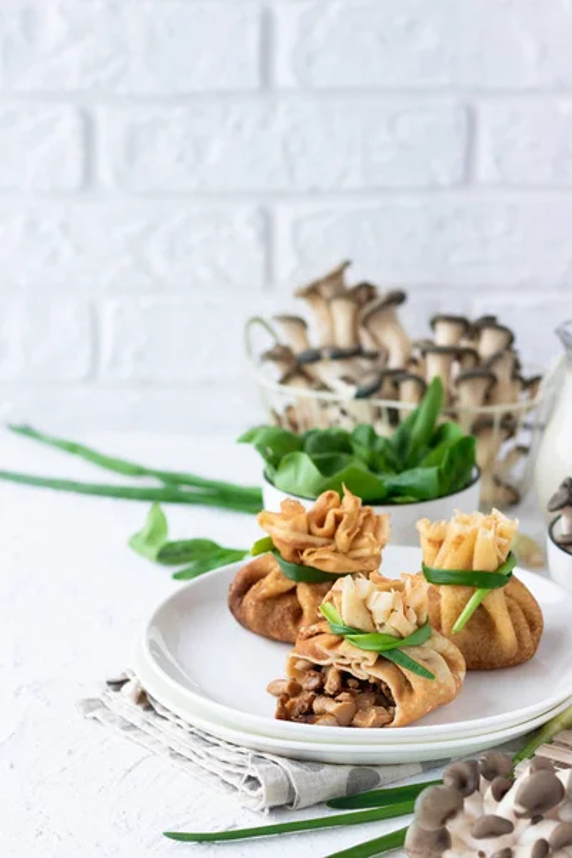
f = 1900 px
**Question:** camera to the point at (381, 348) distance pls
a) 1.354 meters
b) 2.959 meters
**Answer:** a

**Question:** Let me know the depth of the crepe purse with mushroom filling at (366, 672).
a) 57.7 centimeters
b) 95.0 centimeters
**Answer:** b

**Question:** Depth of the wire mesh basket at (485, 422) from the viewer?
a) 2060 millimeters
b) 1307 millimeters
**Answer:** b

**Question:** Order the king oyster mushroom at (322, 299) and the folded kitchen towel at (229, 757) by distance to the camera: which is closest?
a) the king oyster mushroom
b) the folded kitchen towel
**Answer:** b

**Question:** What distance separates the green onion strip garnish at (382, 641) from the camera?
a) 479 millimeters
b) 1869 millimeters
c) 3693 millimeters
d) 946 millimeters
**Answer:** d

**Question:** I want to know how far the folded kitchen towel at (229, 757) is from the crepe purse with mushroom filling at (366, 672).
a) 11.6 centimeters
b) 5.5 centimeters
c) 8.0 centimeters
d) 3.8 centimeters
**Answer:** c

